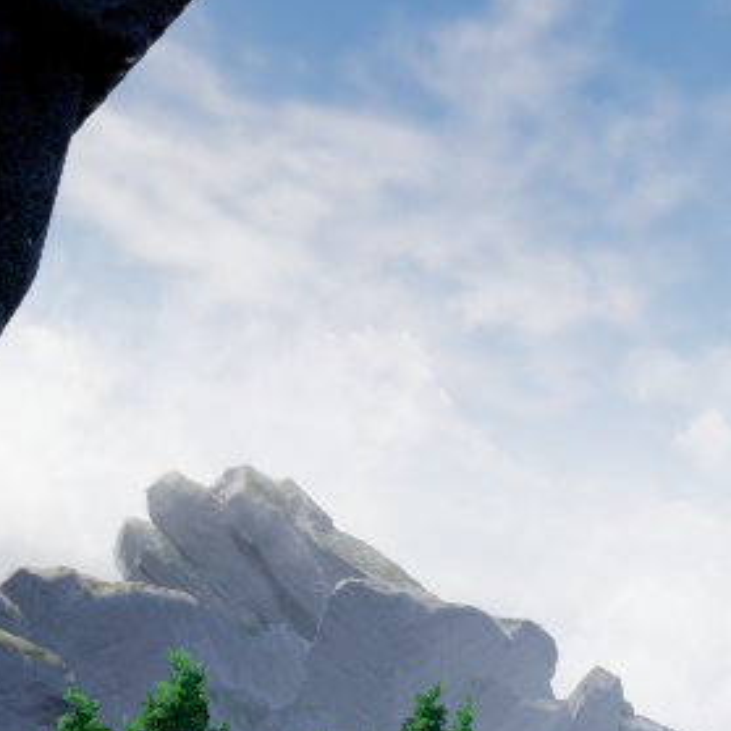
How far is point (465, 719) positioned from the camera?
113ft

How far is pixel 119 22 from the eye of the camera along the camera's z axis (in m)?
2.75

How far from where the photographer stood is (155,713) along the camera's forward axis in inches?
1318

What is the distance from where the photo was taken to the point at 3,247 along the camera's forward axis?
2695 mm

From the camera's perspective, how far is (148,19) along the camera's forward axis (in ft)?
9.20
